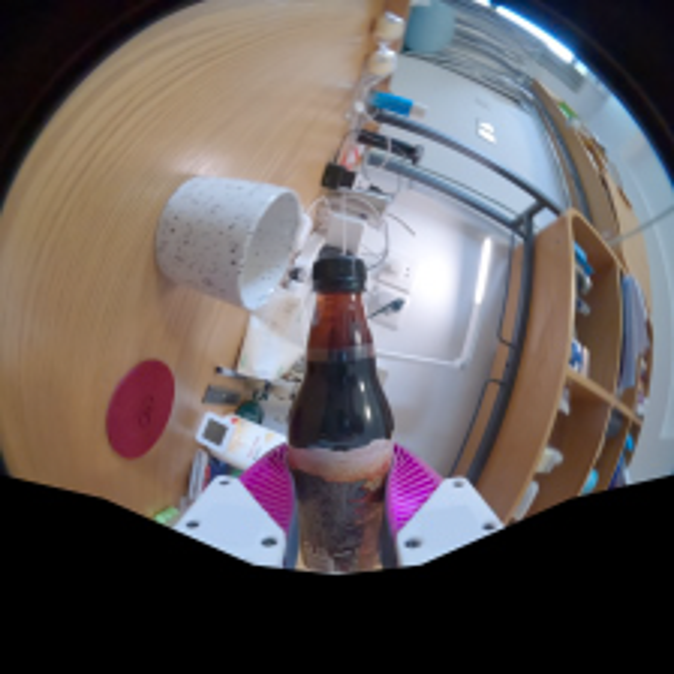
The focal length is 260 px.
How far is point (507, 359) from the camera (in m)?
0.502
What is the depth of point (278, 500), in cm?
8.3
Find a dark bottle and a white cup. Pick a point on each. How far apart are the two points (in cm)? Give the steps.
Dark bottle: pixel (341, 425), depth: about 9.7 cm
White cup: pixel (227, 239), depth: about 11.5 cm
Gap in the image plane: about 9.9 cm
Depth gap = 11.5 - 9.7 = 1.8 cm
Distance = sqrt(gap in the image plane^2 + depth gap^2) = sqrt(9.9^2 + 1.8^2) = 10.1 cm
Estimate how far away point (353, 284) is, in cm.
10.4
